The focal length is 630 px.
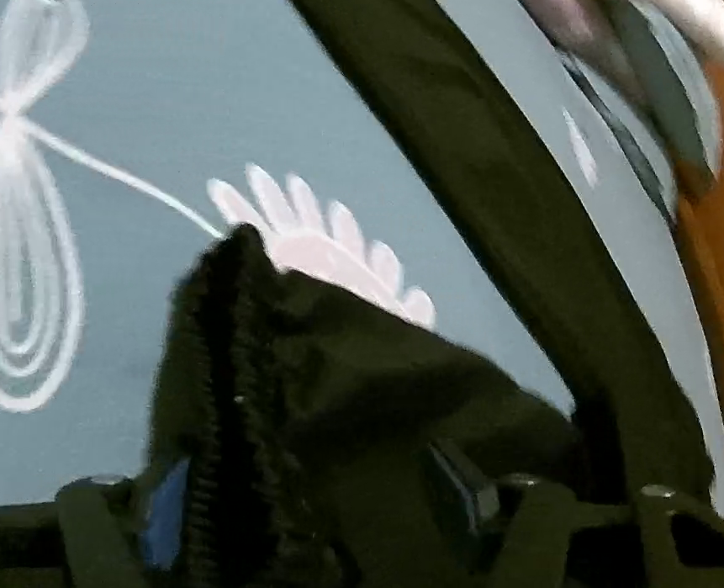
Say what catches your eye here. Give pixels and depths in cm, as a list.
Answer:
- bunched black cuff (235, 375): 15.4 cm
- black pants (411, 72): 36.8 cm

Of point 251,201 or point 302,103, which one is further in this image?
point 302,103

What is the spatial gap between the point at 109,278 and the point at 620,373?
416 millimetres

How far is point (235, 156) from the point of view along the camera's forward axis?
218 mm

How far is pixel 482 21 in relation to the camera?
0.611m

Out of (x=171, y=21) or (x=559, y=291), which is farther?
(x=559, y=291)

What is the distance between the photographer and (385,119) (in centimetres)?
32.4

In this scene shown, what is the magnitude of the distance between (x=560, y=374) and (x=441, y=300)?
125 millimetres

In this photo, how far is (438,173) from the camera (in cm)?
33.8

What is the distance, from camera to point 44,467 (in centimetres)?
12.2

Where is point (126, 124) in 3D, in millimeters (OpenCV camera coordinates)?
(-73, -53, 182)

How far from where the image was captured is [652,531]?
0.081 m

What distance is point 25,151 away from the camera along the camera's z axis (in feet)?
0.485

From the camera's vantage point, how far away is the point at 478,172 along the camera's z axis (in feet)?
1.274

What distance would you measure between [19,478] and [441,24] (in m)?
0.444

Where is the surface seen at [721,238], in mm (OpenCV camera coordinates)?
(721, -112, 1109)

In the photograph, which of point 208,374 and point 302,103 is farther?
point 302,103

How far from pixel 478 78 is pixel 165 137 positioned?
34.2 centimetres
